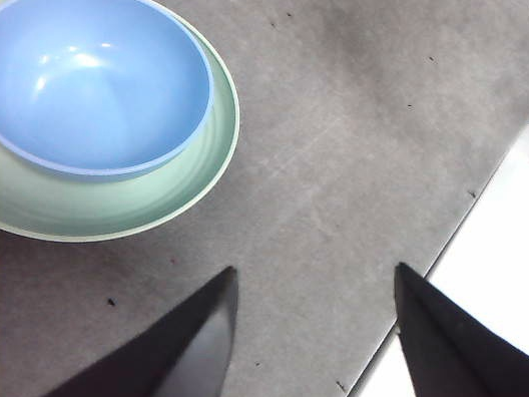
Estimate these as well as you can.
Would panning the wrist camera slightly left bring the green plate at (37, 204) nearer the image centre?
yes
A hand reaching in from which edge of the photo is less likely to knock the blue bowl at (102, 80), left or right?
right
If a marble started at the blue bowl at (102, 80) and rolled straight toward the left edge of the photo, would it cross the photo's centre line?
no
